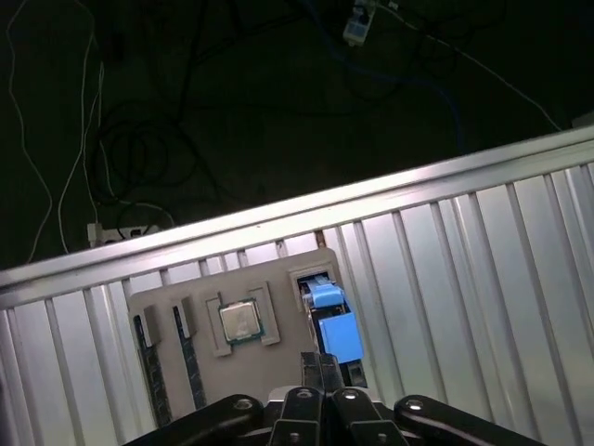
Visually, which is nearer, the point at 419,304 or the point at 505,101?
the point at 419,304

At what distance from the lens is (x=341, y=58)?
121.9 cm

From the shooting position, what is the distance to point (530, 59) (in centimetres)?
122.5

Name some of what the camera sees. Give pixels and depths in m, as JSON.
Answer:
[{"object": "grey tray", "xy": [279, 280], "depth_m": 0.356}, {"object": "processor chip", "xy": [239, 321], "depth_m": 0.343}]

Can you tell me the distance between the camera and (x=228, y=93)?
1.219 metres

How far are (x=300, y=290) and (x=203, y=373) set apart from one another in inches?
5.03

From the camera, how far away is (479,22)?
48.18 inches

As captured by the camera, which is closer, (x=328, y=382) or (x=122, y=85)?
(x=328, y=382)

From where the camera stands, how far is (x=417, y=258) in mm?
367

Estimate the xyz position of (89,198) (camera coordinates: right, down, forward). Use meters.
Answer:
(-0.696, -0.099, 1.221)

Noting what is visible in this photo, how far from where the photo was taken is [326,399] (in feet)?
0.396

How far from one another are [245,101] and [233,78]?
0.089m

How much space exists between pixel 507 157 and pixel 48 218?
1.351 meters

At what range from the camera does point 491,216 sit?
14.50 inches

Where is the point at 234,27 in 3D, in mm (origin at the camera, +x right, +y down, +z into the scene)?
(-210, -671, 1219)

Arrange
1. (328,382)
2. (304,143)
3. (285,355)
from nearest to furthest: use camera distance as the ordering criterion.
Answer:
(328,382), (285,355), (304,143)

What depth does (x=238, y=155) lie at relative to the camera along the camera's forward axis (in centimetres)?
121.4

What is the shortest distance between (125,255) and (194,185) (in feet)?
2.881
